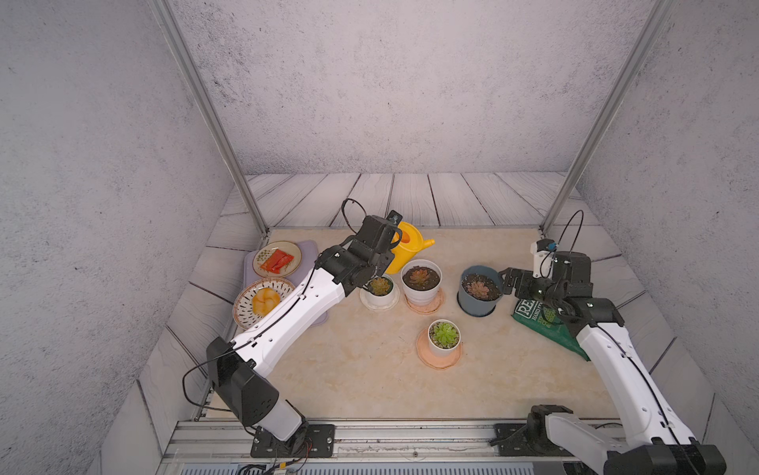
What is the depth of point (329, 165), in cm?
105.7
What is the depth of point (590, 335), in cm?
49.9
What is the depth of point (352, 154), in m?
1.026
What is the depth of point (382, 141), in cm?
98.7
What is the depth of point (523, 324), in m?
0.947
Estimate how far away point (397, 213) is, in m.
0.672
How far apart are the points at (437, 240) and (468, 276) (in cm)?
27.2
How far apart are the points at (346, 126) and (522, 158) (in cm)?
60.6
